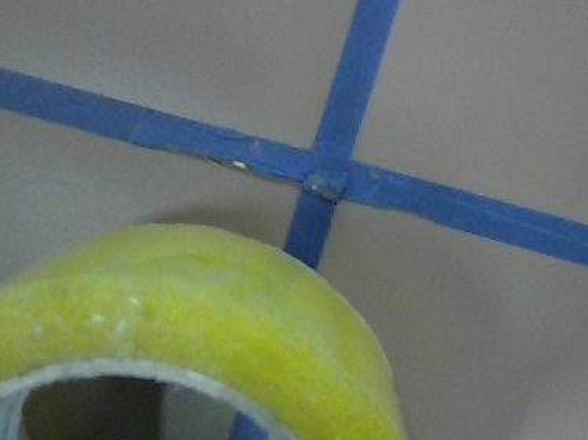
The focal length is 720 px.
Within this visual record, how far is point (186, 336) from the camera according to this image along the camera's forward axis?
13.1 cm

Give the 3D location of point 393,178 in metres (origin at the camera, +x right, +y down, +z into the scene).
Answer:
(0.025, -0.010, 0.182)

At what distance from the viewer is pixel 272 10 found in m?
0.18

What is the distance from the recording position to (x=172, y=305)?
13.1cm

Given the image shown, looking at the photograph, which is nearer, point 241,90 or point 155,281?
point 155,281

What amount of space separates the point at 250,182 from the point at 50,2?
6.8cm

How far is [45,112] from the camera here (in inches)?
7.42

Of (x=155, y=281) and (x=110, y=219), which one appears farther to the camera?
(x=110, y=219)

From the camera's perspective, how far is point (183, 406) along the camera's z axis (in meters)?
0.19

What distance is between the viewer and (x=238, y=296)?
136 mm

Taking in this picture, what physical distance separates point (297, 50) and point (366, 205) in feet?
0.14

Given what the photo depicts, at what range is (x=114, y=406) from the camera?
0.19 m

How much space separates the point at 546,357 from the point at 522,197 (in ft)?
0.14

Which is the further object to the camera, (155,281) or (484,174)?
(484,174)

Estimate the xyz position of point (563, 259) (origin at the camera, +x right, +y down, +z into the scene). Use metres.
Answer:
(0.068, 0.010, 0.180)

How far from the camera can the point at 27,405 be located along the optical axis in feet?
0.64

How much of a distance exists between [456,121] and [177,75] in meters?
0.07

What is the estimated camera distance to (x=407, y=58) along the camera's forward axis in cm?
18.0

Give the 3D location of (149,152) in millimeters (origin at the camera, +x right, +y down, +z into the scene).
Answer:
(-37, -17, 187)

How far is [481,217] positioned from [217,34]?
8.1cm

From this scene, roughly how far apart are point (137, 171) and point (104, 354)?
0.218ft
